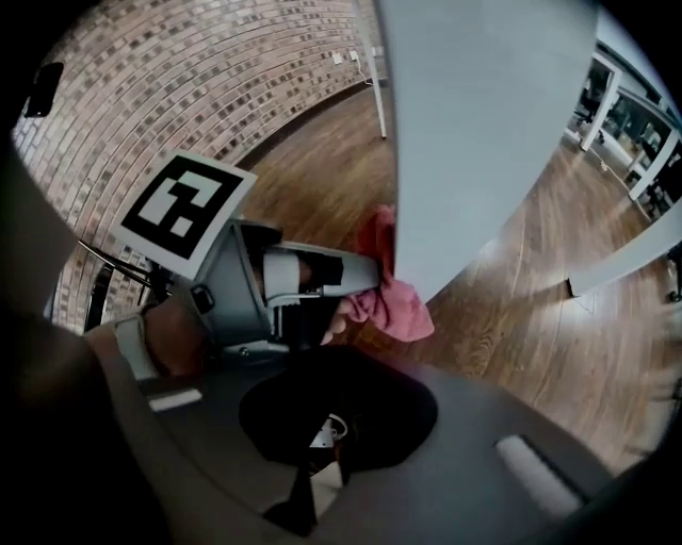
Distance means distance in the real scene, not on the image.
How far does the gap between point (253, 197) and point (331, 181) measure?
41.4 cm

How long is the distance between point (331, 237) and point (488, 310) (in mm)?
426

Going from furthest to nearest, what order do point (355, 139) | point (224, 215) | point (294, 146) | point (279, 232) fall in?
point (294, 146)
point (355, 139)
point (279, 232)
point (224, 215)

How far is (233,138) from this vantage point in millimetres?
670

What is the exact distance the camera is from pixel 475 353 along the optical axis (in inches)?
9.81

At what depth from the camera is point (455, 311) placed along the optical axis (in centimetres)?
29.4

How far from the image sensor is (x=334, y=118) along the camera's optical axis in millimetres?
865

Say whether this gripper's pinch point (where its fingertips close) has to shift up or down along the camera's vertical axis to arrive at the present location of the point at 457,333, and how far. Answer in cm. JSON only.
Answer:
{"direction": "down", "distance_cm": 8.2}

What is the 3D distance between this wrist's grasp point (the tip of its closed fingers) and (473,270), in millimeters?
368

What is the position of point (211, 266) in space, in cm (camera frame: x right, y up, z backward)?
(-7.0, 0.0, -7.0)

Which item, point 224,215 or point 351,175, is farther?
point 351,175

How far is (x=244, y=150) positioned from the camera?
75.6 cm

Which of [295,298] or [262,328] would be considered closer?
[262,328]

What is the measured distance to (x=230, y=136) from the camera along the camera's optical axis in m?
0.65

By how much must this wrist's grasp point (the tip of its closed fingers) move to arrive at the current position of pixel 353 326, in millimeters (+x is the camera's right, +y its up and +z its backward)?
(25, -76, -235)

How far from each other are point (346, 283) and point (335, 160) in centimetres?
68.7

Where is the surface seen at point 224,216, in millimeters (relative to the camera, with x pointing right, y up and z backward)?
(-67, 28, -75)

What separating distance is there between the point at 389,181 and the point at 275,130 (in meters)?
0.93

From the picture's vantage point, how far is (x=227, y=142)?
0.65 meters

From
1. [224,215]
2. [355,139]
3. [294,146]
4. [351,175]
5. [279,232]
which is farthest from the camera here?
[294,146]

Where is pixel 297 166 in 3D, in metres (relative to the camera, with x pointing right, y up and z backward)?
(-0.225, 0.481, -0.678)

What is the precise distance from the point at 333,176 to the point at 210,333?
2.079 ft

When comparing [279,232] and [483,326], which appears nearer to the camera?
[279,232]

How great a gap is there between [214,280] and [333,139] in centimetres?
92.9

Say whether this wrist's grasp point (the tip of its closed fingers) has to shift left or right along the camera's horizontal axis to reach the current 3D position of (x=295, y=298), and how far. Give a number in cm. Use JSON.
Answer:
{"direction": "left", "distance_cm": 2.8}

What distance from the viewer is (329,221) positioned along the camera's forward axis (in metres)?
0.48

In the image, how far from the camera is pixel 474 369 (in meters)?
0.24
